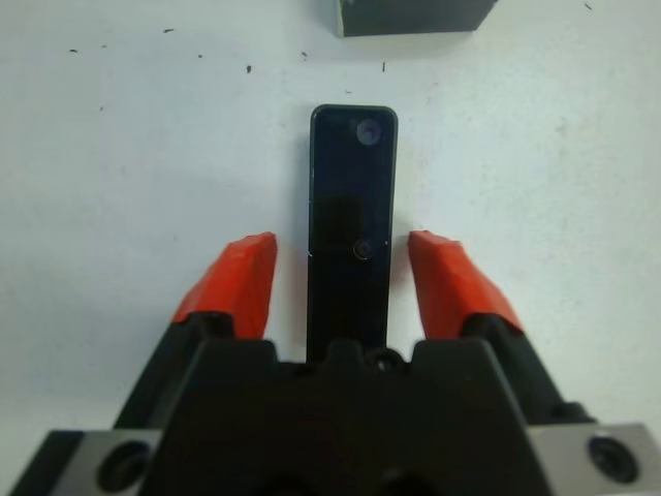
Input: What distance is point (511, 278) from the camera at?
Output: 4.6 inches
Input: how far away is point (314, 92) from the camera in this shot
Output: 4.2 inches
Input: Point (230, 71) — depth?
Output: 4.1 inches
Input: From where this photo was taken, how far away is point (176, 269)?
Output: 4.5 inches
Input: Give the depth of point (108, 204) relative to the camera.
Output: 4.4 inches
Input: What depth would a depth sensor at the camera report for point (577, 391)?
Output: 4.9 inches
